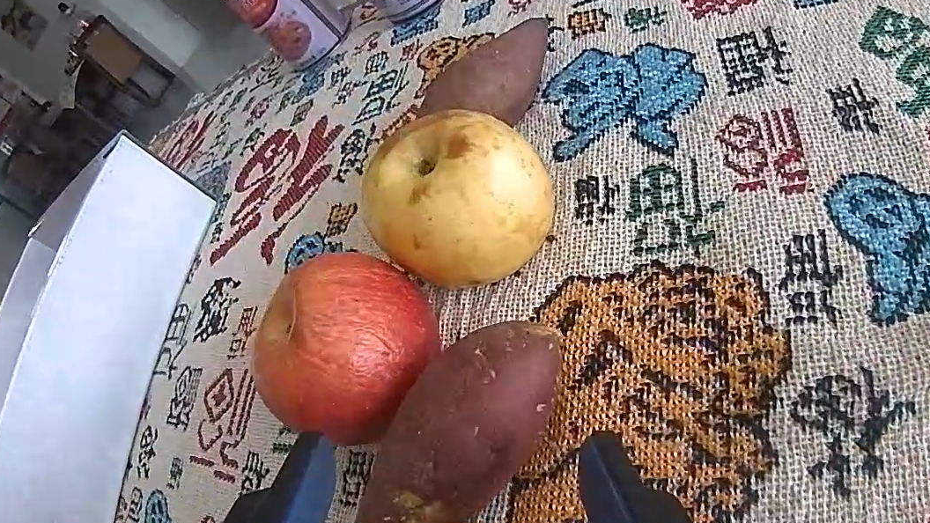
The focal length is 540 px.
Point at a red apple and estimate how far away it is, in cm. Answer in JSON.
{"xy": [345, 344], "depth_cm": 16.1}
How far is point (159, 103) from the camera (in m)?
3.484
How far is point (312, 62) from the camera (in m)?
0.418
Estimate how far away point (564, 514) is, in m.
0.148
